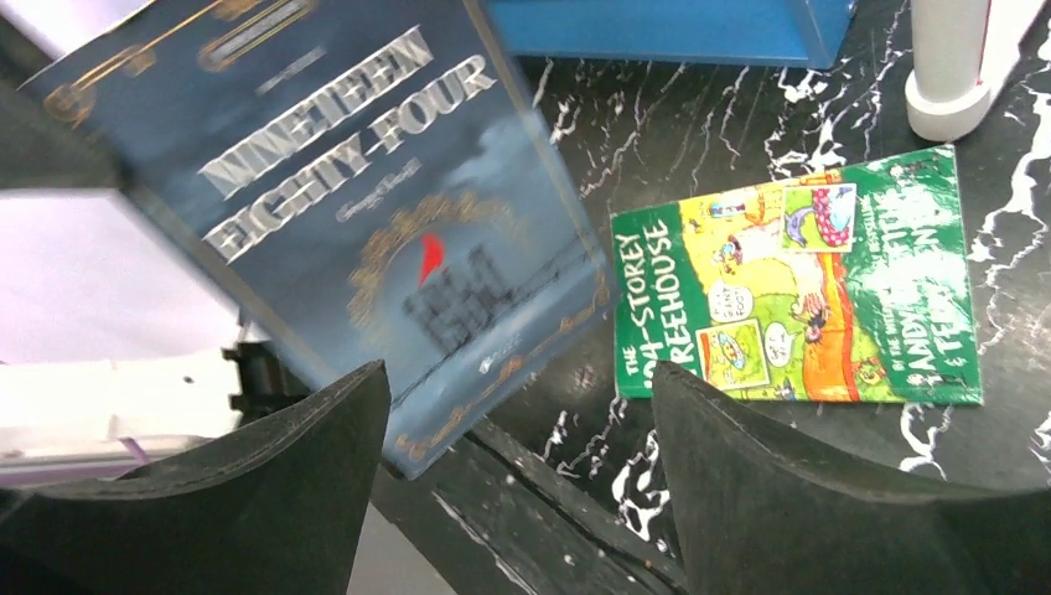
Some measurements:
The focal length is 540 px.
Do you know how wide the book at 793,278 is? No need to be exact. Reply in plain English.
Answer: Looks like 13 cm.
I'd like the distance from the camera to the book at 793,278. No need to be exact. Reply in plain English.
Answer: It's 31 cm away.
